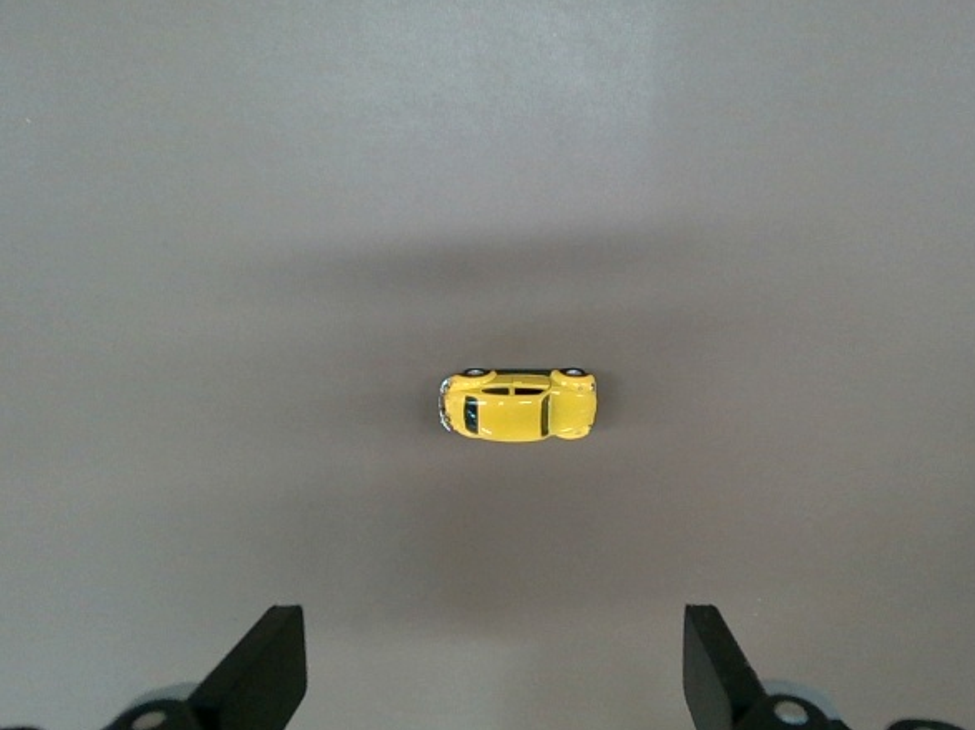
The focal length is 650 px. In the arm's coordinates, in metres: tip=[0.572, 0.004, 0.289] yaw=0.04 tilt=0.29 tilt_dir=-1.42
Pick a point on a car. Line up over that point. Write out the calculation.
Car: at (517, 403)
Going straight down, the gripper lands at: (505, 308)
Offset right in the image ≈ 0.006 m
Offset up in the image ≈ -0.053 m
Image right, in the arm's axes = (cos(yaw), sin(yaw)) = (cos(0.04), sin(0.04)) = (0.999, 0.040)
Image up, in the arm's axes = (-sin(yaw), cos(yaw)) = (-0.040, 0.999)
Move = offset right × image right + offset up × image up = 0.006 × (0.999, 0.040) + (-0.053) × (-0.040, 0.999) = (0.008, -0.053) m
Goal = tip + move = (0.572, 0.004) + (0.008, -0.053) = (0.580, -0.049) m
Distance to move = √(0.008² + (-0.053)²) = 0.054 m
Lined up before moving (within 0.02 m)? 0.054 ≥ 0.02, so no
